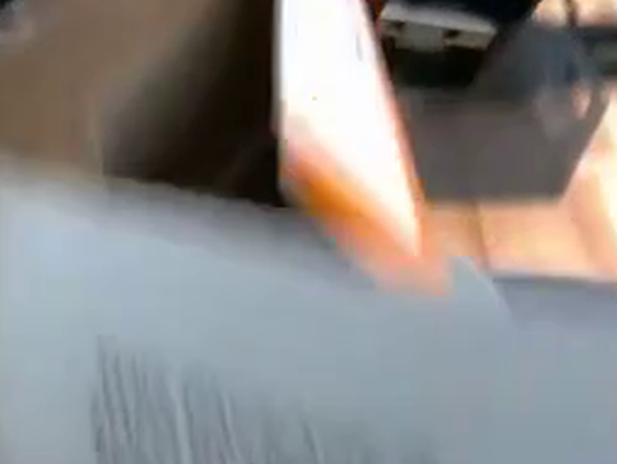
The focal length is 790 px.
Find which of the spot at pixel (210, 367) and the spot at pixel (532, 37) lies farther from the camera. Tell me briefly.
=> The spot at pixel (532, 37) lies farther out.
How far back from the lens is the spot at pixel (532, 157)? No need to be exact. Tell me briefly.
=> 0.68 m from the camera.
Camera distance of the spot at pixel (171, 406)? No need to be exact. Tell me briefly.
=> It's about 0.06 m away.
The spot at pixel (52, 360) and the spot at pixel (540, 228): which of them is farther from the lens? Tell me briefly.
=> That's the spot at pixel (540, 228).
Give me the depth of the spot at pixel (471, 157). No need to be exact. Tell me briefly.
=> Estimated at 0.68 m.
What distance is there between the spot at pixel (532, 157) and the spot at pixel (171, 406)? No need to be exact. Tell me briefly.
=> Estimated: 0.65 m.
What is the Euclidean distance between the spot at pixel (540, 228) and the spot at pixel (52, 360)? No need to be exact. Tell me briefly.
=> I'd say 0.61 m.
